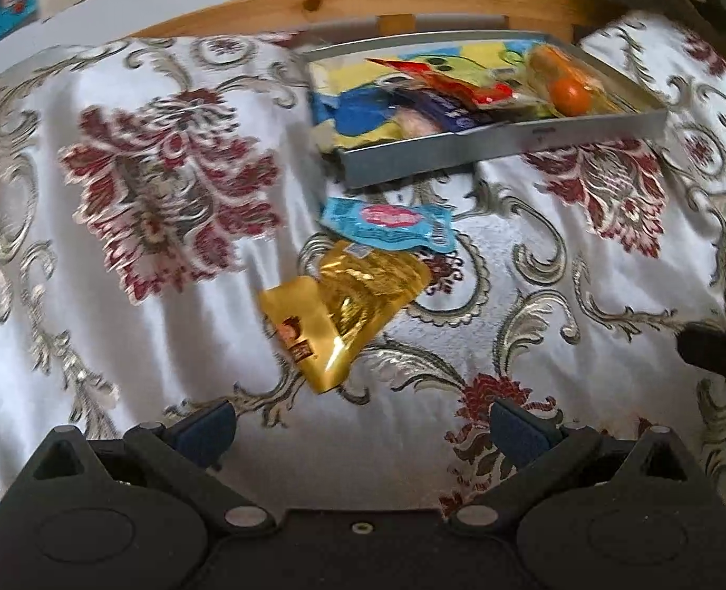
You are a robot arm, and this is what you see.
What's the camera's distance to point (167, 338)? Give it in cm.
=> 17.3 centimeters
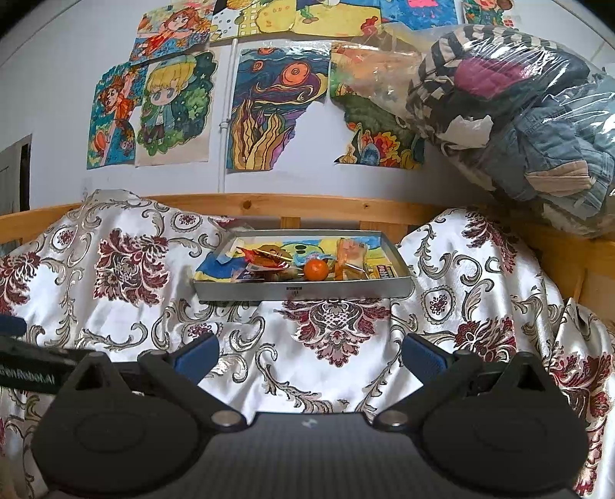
What's the camera's distance to point (508, 176)? Give it in cm.
=> 39.5 centimeters
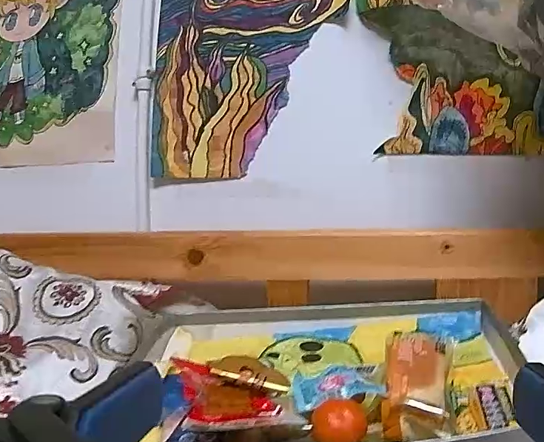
What's the camera's distance to point (240, 161)? Give it in cm.
=> 69.1 centimeters
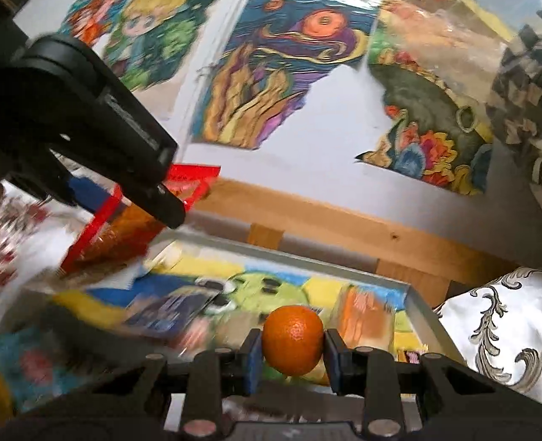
What's the camera's distance to point (398, 343)? Give it in cm.
=> 29.3 centimeters
